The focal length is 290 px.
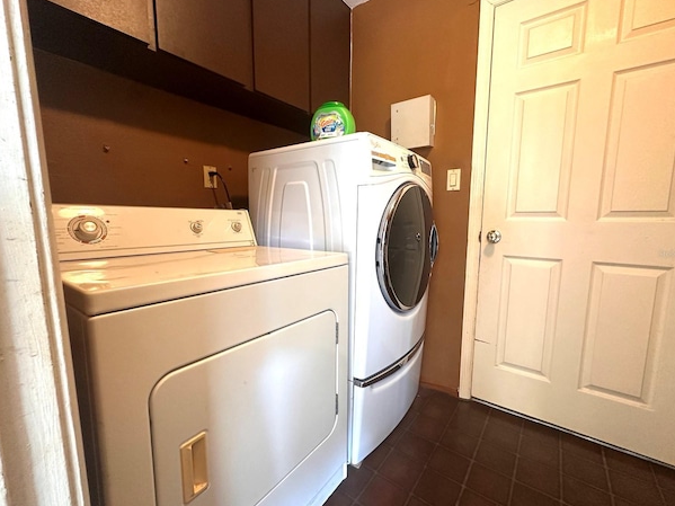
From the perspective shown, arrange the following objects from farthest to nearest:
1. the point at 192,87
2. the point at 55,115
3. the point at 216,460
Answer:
1. the point at 192,87
2. the point at 55,115
3. the point at 216,460

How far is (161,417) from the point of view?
56 centimetres

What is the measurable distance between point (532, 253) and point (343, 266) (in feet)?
3.36

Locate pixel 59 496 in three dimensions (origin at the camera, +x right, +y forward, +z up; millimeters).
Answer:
(-322, 340, -282)

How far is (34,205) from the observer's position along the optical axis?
0.31 meters

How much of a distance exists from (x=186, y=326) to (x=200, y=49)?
3.48 feet

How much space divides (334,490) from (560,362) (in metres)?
1.18

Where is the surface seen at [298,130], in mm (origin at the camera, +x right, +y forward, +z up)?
(-260, 1930, 814)

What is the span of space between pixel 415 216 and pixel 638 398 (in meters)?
1.21

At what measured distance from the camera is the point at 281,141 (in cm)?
187

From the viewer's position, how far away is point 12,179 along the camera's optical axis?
291 mm

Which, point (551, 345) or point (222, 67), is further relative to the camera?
point (551, 345)

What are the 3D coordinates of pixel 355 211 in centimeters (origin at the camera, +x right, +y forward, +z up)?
(7, 107, 15)

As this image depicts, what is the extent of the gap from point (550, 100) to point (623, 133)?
322 millimetres

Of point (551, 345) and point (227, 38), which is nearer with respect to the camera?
point (227, 38)

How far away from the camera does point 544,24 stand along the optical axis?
1.32m

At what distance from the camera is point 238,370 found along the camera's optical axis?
673 mm

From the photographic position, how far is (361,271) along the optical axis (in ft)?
3.52

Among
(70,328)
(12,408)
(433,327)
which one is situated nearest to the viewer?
(12,408)

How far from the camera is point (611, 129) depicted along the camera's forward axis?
1.20 metres

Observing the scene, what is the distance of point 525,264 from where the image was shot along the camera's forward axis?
1.44 meters

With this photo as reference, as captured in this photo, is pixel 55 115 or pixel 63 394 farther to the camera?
pixel 55 115

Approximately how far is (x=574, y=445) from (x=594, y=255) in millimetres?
869
